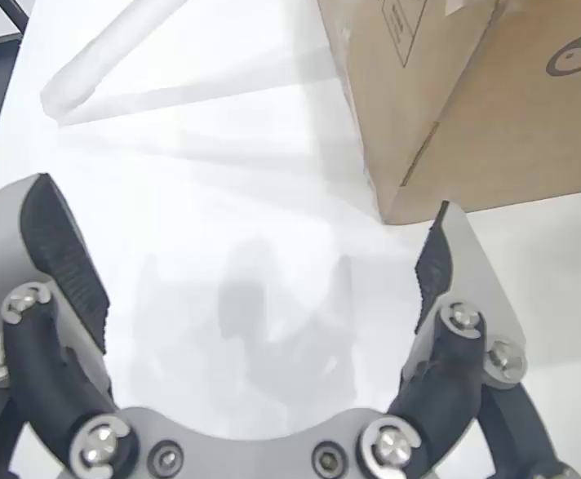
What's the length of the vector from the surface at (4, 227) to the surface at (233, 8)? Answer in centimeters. 29.1 cm
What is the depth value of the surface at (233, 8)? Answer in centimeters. 30.0 cm
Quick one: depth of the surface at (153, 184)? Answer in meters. 0.253 m
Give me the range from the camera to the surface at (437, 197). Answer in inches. 8.0 in
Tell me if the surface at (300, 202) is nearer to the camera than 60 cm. yes
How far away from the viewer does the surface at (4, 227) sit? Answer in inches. 3.2 in
